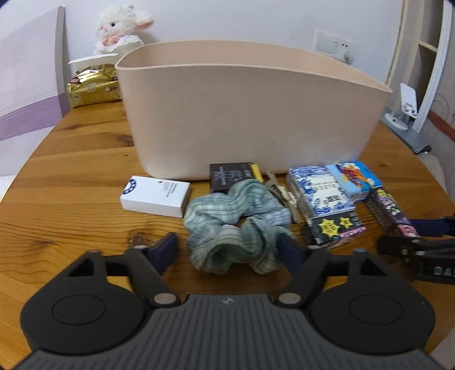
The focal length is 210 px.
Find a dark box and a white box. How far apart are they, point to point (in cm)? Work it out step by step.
Dark box: pixel (229, 176), depth ≈ 17.8 cm
White box: pixel (155, 196), depth ≈ 17.9 cm
Gap across the image ≈ 6.7 cm
Depth gap = 17.9 − 17.8 = 0.1 cm
Straight-line distance = √(gap across the image² + depth gap²) = √(6.7² + 0.1²) = 6.7 cm
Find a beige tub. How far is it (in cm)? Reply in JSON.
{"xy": [250, 119], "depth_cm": 16.2}
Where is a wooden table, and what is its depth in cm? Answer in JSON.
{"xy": [71, 216], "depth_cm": 17.1}
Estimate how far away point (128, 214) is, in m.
0.181
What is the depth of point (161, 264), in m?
0.111
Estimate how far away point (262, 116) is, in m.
0.161
